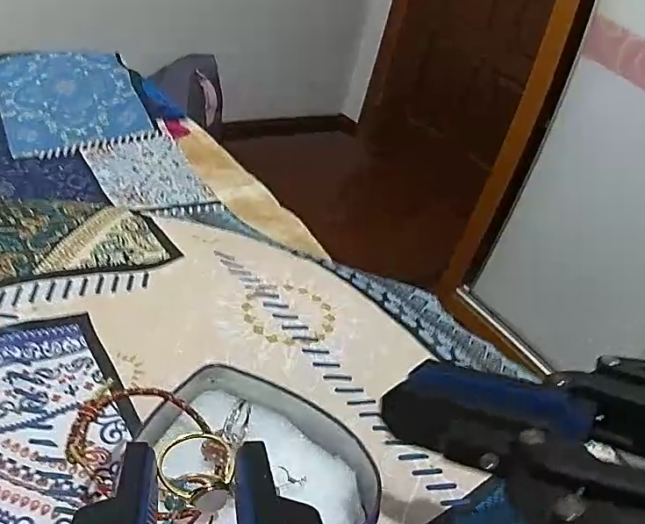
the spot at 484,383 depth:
151mm.
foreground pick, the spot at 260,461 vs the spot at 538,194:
The spot at 260,461.
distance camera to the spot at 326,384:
271mm.
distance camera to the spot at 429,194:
2073mm.
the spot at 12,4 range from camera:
1112mm.
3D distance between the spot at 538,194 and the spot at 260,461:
1204mm.
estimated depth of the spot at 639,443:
136mm.
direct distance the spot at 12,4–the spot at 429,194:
1572mm.
